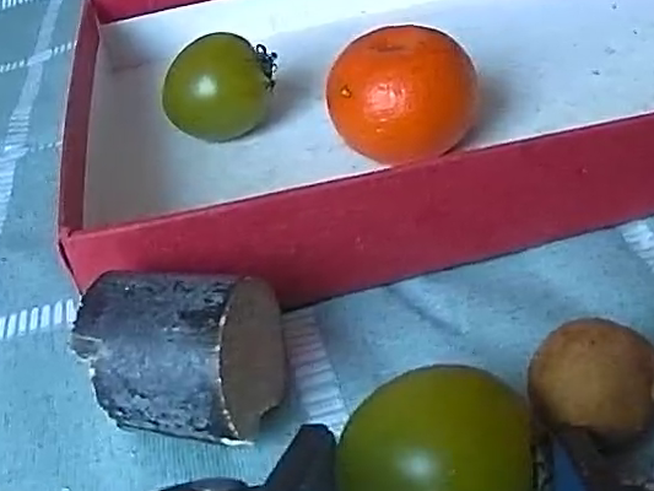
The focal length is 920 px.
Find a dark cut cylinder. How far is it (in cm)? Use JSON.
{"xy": [179, 356], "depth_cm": 16.8}
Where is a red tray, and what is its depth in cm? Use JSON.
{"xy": [474, 215], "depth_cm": 21.9}
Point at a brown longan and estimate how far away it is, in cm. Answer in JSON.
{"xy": [596, 381], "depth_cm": 16.4}
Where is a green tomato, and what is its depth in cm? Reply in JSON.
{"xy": [437, 460], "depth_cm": 13.5}
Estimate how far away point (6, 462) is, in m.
0.18
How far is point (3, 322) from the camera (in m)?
0.23
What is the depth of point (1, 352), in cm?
21.6
